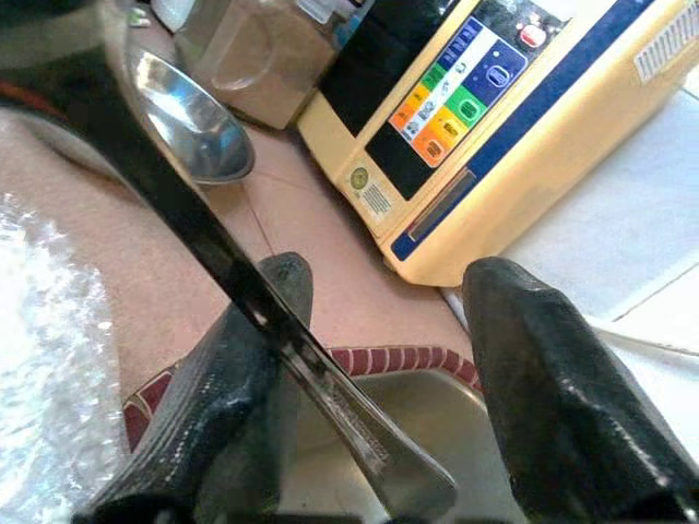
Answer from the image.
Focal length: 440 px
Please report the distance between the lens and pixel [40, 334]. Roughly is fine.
12 cm.
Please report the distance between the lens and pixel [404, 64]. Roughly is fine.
36 cm.
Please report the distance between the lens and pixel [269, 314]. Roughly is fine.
7 cm.
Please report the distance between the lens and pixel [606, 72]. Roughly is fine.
27 cm.
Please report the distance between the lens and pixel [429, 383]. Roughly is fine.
34 cm.
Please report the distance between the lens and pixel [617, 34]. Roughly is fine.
26 cm.
